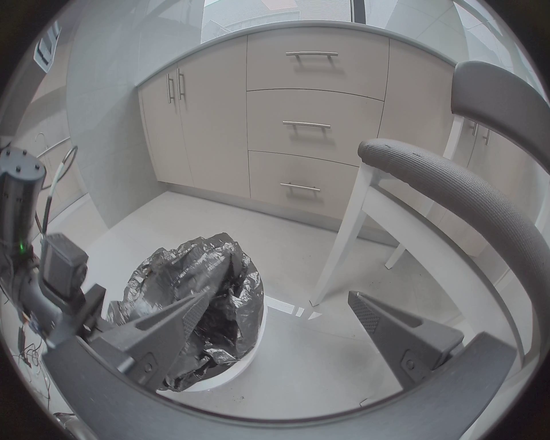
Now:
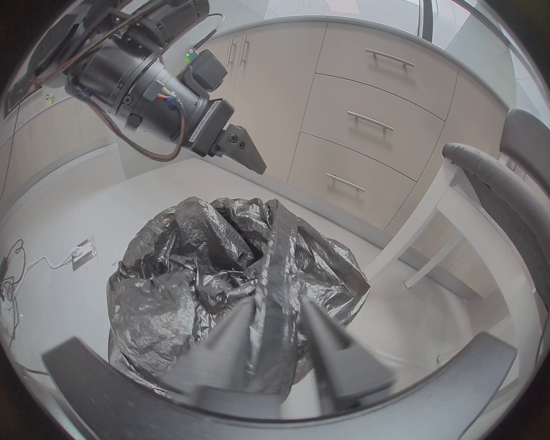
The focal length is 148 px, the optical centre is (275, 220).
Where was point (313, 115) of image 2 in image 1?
[255, 133]
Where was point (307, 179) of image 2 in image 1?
[267, 192]
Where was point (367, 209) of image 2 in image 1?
[329, 206]
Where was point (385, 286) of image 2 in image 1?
[363, 273]
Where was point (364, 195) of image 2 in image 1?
[322, 194]
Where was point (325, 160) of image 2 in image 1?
[277, 171]
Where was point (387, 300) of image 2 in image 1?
[367, 287]
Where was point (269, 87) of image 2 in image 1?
[210, 115]
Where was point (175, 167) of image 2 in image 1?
[150, 205]
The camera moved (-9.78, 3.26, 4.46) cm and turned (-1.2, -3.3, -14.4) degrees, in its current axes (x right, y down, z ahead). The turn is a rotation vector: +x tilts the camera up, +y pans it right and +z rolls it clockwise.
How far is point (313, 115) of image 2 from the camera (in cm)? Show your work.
In image 1: (255, 133)
Lens distortion: too large to triangulate
Depth by eye ≈ 45.1 cm
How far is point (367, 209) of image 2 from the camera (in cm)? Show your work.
In image 1: (329, 206)
Lens distortion: too large to triangulate
Depth by eye ≈ 51.1 cm
